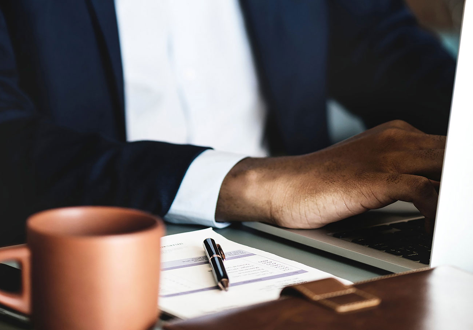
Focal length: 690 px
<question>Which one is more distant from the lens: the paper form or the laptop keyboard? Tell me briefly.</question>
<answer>The laptop keyboard sits farther back.</answer>
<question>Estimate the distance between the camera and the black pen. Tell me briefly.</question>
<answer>71.5 centimetres from the camera.</answer>
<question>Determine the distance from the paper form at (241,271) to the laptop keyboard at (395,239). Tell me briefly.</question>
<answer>roughly 23.4 centimetres</answer>
